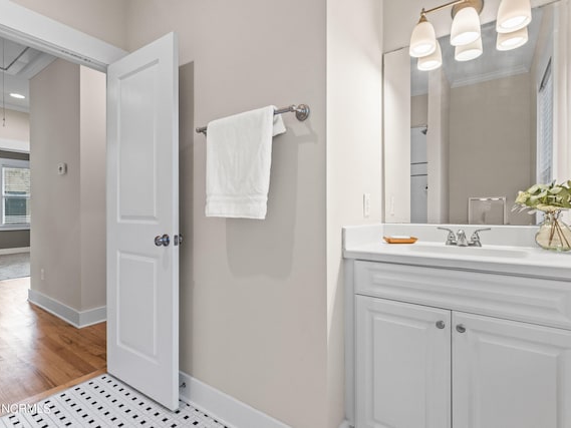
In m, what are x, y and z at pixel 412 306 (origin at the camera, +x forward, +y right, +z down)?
(1.32, 0.52, 0.37)

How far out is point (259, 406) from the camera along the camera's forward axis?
5.08ft

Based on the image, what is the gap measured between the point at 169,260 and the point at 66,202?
82.8 inches

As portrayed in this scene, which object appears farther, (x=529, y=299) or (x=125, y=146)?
(x=125, y=146)

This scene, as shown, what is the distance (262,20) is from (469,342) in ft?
5.31

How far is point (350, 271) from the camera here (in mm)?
1471

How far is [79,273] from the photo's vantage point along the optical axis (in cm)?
296

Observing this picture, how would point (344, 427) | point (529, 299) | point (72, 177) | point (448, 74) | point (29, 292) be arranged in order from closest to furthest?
1. point (529, 299)
2. point (344, 427)
3. point (448, 74)
4. point (72, 177)
5. point (29, 292)

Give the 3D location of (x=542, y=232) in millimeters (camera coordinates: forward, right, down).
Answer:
(1421, 1116, 79)

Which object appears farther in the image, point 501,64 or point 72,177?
point 72,177

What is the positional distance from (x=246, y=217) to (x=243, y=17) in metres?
0.99

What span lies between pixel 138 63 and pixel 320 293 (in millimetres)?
1643

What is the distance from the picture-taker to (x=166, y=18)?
1.96 meters

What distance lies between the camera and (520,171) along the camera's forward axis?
1.57 m

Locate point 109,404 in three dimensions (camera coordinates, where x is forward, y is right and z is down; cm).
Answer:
(181, -99, 107)

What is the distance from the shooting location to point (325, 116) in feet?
4.40

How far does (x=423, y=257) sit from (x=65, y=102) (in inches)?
137

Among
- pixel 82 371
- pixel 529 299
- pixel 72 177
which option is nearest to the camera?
pixel 529 299

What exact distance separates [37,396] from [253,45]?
2310mm

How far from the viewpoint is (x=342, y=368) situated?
4.81ft

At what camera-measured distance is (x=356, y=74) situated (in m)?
1.60

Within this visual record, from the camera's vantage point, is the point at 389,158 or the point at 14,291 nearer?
the point at 389,158

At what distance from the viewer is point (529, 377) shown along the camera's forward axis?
1.09 meters
